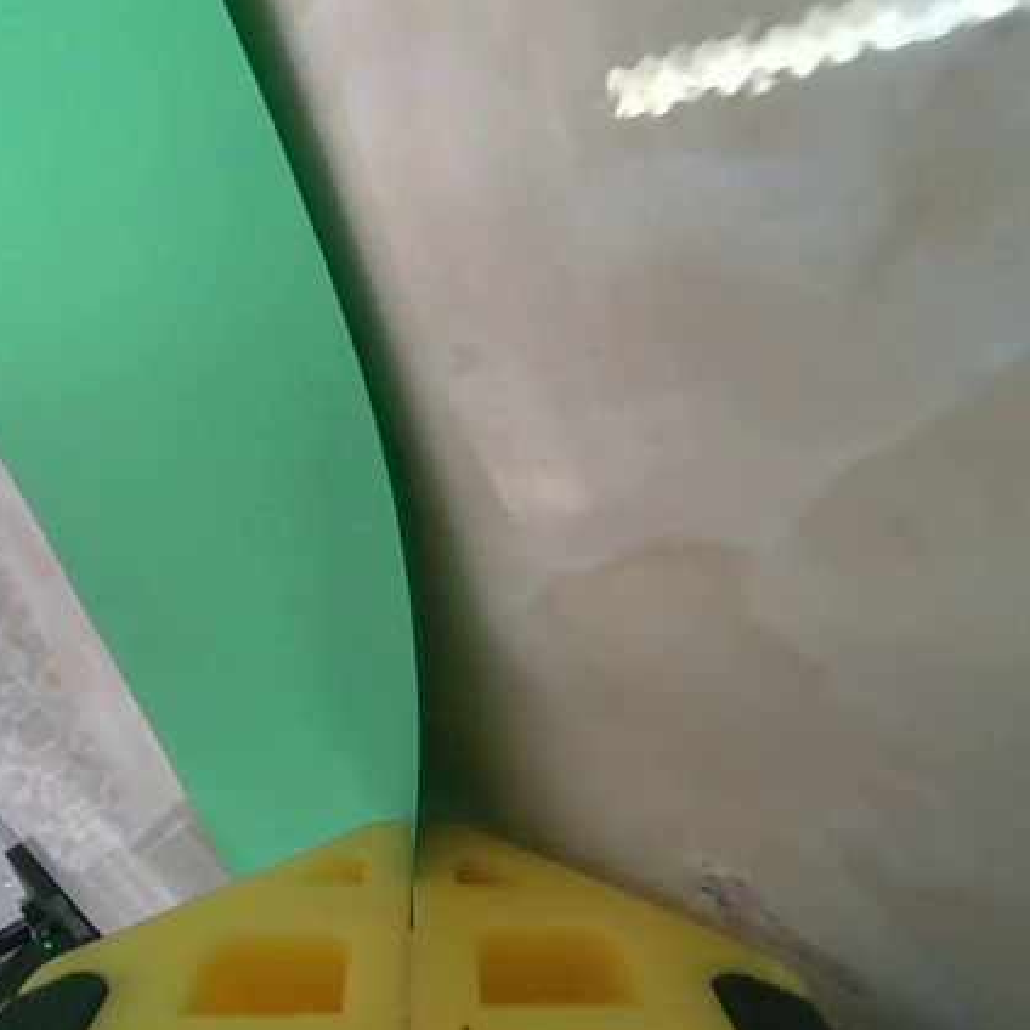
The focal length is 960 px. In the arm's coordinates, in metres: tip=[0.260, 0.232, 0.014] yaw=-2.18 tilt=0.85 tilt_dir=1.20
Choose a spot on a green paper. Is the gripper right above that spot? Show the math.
Green paper: pixel (25, 91)
Where the gripper would land: (456, 837)
Offset right in the image ≈ -0.051 m
Offset up in the image ≈ 0.063 m
Image right, in the arm's axes = (cos(yaw), sin(yaw)) = (cos(-2.18), sin(-2.18)) = (-0.572, -0.820)
Image up, in the arm's axes = (-sin(yaw), cos(yaw)) = (0.820, -0.572)
Move = offset right × image right + offset up × image up = -0.051 × (-0.572, -0.820) + 0.063 × (0.820, -0.572) = (0.081, 0.006) m
Target = tip + move = (0.260, 0.232) + (0.081, 0.006) = (0.341, 0.238) m
Distance to move = √(0.081² + 0.006²) = 0.081 m
Lined up (within 0.02 m)? 0.081 ≥ 0.02, so no
